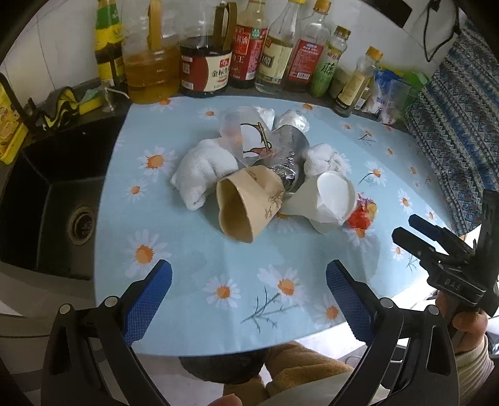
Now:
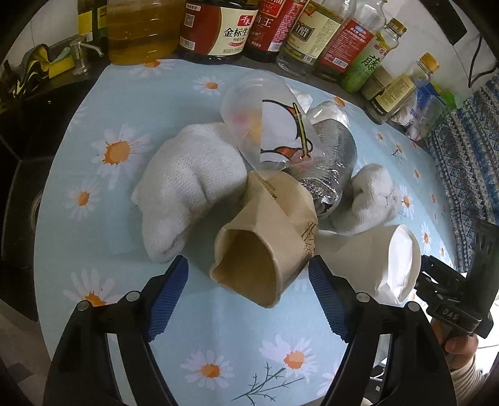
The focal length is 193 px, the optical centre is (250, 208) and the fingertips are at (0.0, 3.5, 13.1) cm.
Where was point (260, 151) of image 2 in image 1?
[243, 152]
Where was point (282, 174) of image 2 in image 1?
[257, 164]
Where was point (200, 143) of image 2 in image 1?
[211, 148]
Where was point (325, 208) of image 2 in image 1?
[290, 182]
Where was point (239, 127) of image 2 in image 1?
[230, 139]
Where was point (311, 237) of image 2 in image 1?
[278, 197]
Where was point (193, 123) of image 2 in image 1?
[203, 139]
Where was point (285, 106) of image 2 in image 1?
[253, 125]
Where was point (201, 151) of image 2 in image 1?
[212, 152]
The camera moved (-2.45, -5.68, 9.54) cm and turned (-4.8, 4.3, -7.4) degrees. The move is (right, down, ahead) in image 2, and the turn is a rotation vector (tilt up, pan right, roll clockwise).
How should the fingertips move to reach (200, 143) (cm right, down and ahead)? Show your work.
Same point in image 1: (211, 148)
Lens distortion: too large to triangulate
Depth by eye ≈ 11.9 cm
Right of the camera ≈ -3.3 cm
Down from the camera ≈ -4.3 cm
From the fingertips = (right, down, depth) - fingertips = (-3.3, -4.3, 11.9) - (0.0, 3.5, 13.1) = (-3.3, -7.8, -1.2) cm
Between the fingers? no
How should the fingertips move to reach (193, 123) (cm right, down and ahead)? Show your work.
Same point in image 1: (203, 139)
Lens distortion: too large to triangulate
Depth by eye ≈ 17.3 cm
Right of the camera ≈ -5.6 cm
Down from the camera ≈ -8.5 cm
From the fingertips = (right, down, depth) - fingertips = (-5.6, -8.5, 17.3) - (0.0, 3.5, 13.1) = (-5.6, -12.0, 4.2) cm
Between the fingers? no
